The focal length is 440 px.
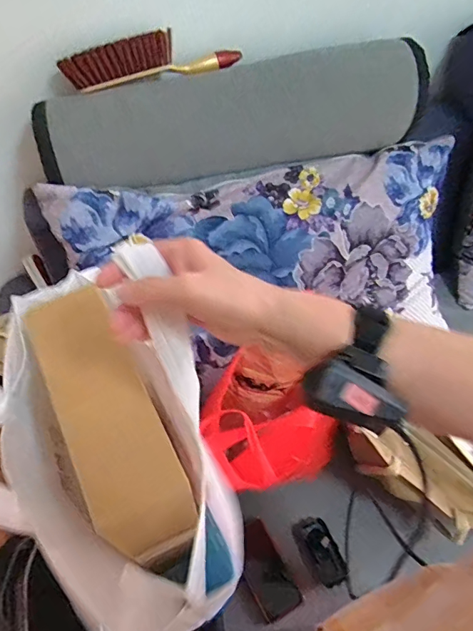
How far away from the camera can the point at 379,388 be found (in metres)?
0.295

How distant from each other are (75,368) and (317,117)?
72.9cm

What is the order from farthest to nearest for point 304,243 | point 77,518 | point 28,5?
point 28,5 > point 304,243 > point 77,518

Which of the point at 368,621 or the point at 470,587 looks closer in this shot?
the point at 470,587

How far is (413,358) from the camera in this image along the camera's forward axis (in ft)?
1.036

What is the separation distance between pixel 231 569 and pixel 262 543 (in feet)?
1.524

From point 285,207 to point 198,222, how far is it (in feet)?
0.551

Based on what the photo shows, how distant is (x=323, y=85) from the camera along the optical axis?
880 millimetres

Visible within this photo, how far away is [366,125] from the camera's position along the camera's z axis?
92.0 centimetres

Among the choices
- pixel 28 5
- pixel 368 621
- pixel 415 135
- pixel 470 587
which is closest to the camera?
pixel 470 587

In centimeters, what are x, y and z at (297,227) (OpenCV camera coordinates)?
(11.5, -16.5, 84.1)

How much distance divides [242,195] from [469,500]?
663mm

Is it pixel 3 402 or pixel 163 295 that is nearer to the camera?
pixel 163 295

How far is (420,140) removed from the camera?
0.968m

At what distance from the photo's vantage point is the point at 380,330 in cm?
31.8

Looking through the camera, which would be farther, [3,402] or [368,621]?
[3,402]

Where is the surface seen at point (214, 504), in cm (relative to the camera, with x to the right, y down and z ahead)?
(-2.1, 17.7, 40.2)

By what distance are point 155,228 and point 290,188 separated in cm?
27.5

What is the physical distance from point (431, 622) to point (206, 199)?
2.259 ft

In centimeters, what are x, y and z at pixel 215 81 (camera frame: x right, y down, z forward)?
(-4.1, -45.2, 87.5)

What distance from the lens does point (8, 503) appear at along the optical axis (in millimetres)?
356

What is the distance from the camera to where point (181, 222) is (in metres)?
0.797

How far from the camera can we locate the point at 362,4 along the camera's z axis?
1121 mm
